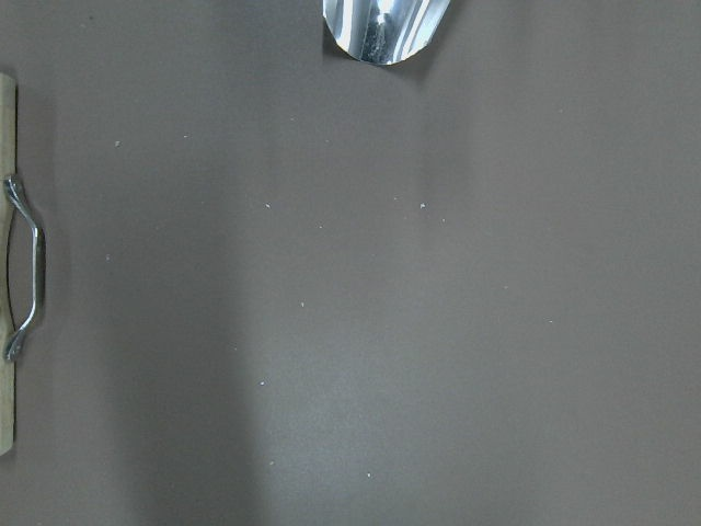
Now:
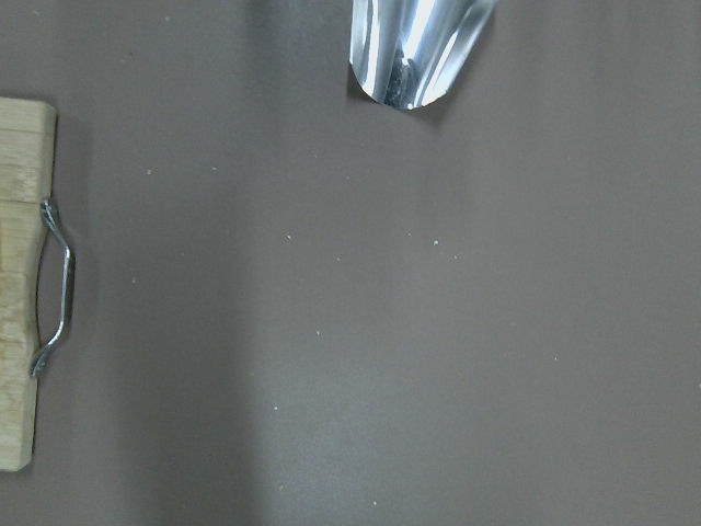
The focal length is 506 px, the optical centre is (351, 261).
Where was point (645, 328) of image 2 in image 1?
[641, 224]
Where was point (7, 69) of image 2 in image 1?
out of view
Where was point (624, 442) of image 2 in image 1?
[623, 347]
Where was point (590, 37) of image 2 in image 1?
out of view
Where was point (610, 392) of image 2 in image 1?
[605, 297]
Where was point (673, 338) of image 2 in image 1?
[672, 232]
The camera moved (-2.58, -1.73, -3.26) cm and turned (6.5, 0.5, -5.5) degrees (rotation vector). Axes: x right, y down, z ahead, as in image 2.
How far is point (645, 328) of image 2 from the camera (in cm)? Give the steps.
Same point in image 1: (641, 224)
Lens distortion: small
Corrected for the turn = (641, 224) rotated by (-6.5, -0.5, 5.5) degrees = (635, 309)
Parallax in y = 309 − 328 = -19 px
Pixels from centre = 309 − 261 = 48 px
Depth = (focal length × move down − pixels from centre × move ahead) / parallax = (506 × (-1.73) − 48 × (-3.26)) / (-19) = (-875.38 − (-156.48)) / (-19) = -718.9 / (-19) = 37.8 cm
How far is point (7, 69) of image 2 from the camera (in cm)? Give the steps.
Same point in image 1: out of view, so can't triangulate
Depth ≈ 35.8 cm
